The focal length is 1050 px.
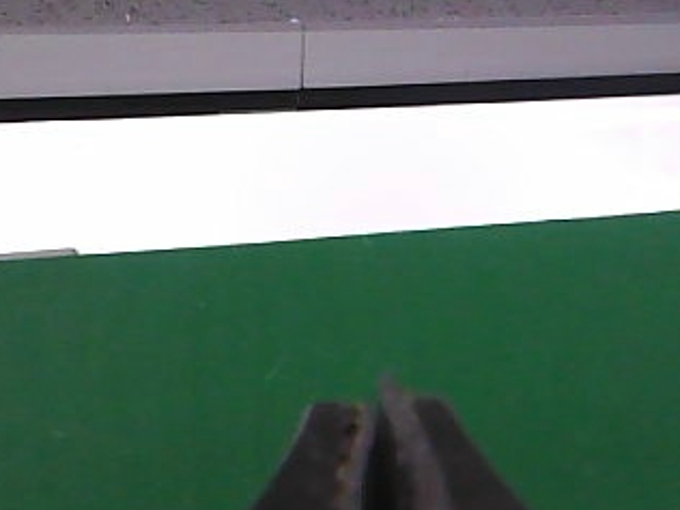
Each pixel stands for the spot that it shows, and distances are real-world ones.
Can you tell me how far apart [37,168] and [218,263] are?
7.33 inches

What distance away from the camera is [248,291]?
379mm

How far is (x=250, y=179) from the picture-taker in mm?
535

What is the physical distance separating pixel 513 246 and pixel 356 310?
71 mm

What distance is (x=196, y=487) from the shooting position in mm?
317

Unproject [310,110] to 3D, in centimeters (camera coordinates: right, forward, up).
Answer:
(-1.6, 58.8, 8.1)

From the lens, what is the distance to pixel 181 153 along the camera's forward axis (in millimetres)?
549

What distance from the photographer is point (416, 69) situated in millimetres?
586

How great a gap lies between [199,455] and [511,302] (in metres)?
0.126

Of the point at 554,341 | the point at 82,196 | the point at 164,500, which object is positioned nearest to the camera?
the point at 164,500

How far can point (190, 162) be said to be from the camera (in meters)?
0.543

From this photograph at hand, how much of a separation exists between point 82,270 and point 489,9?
0.905ft

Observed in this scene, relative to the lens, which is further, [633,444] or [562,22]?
[562,22]

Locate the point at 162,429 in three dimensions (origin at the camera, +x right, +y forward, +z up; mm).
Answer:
(-55, 333, -54)

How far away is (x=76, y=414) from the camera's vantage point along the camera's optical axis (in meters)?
0.336

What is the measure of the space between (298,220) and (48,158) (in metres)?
0.135

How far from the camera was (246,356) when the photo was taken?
0.357 m

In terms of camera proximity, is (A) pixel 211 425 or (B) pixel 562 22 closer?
(A) pixel 211 425

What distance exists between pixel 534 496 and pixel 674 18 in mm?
354

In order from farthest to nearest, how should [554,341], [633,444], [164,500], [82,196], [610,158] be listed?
1. [610,158]
2. [82,196]
3. [554,341]
4. [633,444]
5. [164,500]

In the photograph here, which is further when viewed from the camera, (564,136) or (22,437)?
(564,136)

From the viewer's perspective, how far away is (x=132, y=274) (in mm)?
383

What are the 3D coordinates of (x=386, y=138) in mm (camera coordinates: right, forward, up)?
(25, 565, 63)
